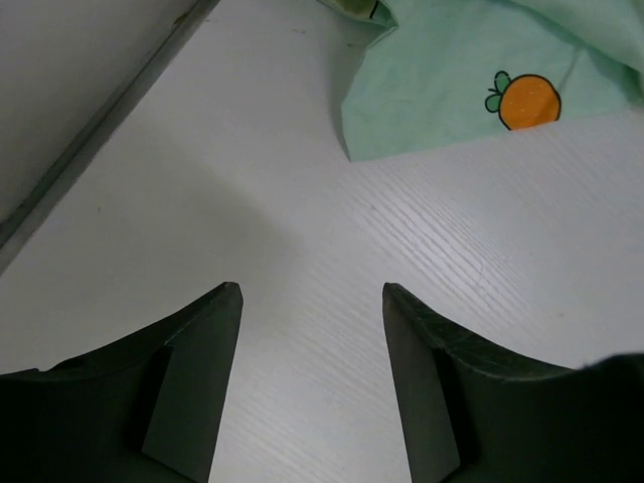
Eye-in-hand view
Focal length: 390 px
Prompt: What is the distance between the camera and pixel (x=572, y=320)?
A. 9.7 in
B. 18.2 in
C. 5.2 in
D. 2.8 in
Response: A

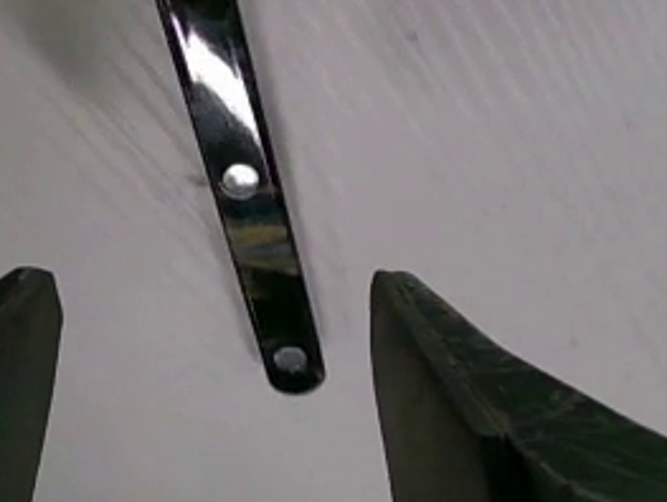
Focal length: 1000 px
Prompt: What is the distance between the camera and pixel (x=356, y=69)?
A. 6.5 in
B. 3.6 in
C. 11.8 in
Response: A

